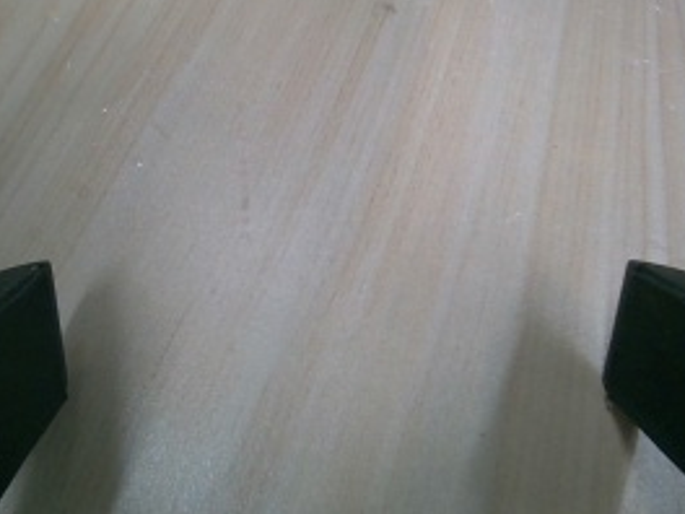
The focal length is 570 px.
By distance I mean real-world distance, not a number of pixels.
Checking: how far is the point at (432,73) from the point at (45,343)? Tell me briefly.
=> It's about 0.099 meters.
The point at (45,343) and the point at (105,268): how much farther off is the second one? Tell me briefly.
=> 0.028 meters farther.
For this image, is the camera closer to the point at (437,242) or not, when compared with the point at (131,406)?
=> no
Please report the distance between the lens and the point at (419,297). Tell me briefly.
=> It's about 0.106 meters away.
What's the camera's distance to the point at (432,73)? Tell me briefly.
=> I'd say 0.130 meters.
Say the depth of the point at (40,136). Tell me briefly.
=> Depth: 0.112 meters.
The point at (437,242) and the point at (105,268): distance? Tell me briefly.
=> My estimate is 0.063 meters.
